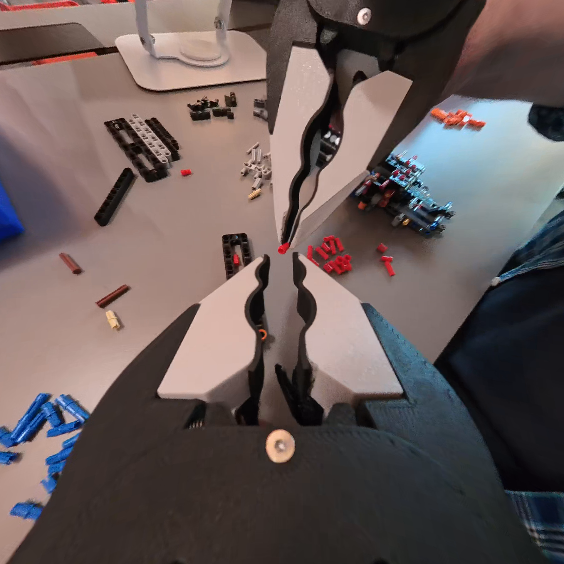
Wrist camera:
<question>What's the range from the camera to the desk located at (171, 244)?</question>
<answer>21.6 centimeters</answer>
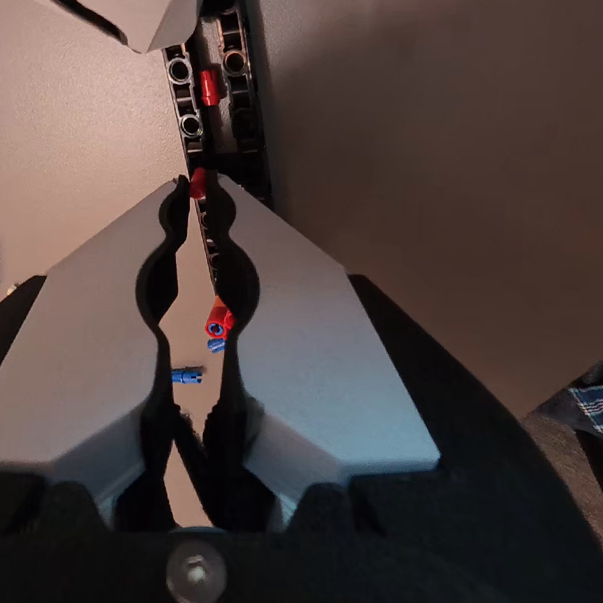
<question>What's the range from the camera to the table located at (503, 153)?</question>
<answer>14.4 centimeters</answer>
